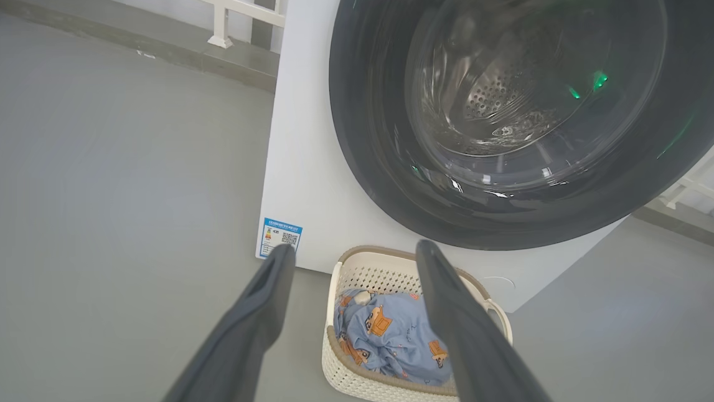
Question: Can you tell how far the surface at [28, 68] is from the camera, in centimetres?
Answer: 79.2 cm

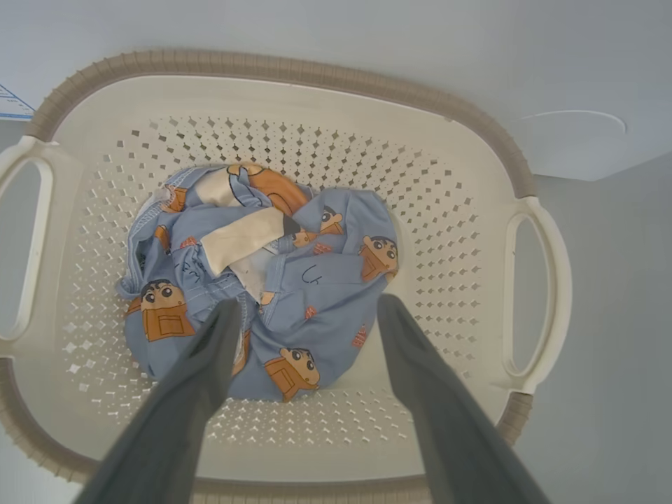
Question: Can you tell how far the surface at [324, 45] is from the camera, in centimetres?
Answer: 17.1 cm

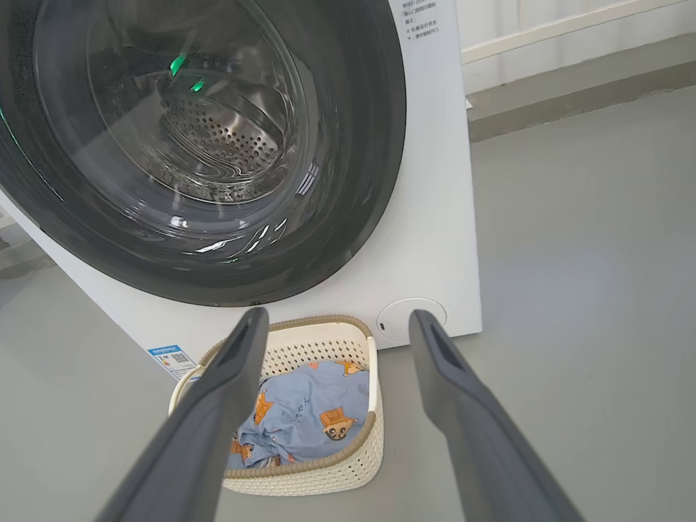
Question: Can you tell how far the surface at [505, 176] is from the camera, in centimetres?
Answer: 92.5 cm

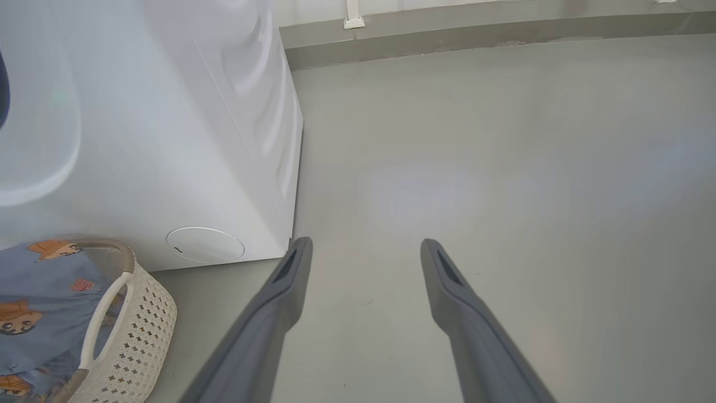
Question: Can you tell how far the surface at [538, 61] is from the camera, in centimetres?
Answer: 80.1 cm

